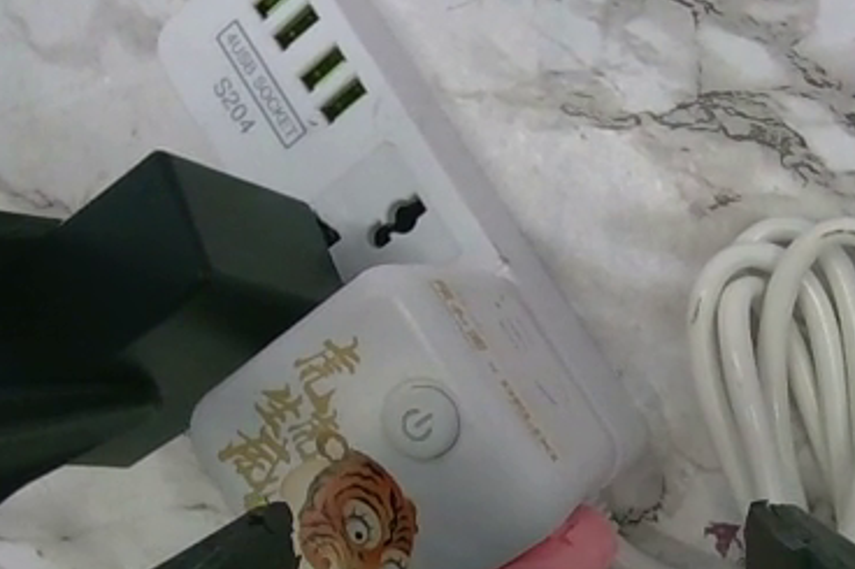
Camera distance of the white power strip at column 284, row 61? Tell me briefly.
It's roughly 22.2cm from the lens.

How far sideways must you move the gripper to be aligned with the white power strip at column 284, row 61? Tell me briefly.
Roughly 6.2cm left for the white power strip at column 284, row 61.

